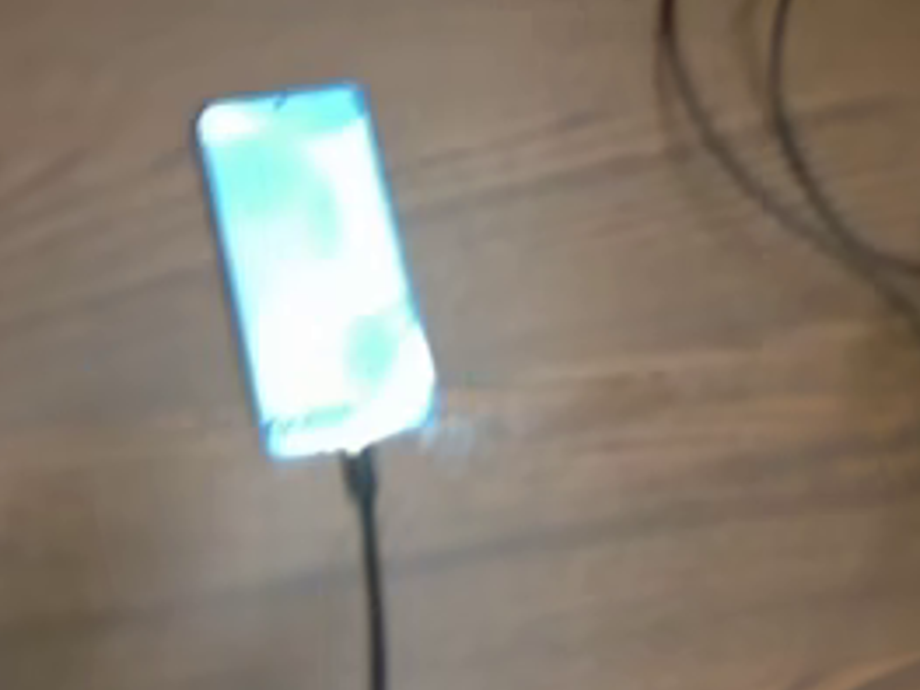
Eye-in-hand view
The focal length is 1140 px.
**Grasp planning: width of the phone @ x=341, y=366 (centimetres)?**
7.5 centimetres

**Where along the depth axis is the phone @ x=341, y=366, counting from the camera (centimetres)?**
49.3 centimetres

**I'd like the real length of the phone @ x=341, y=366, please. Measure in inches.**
6.3 inches

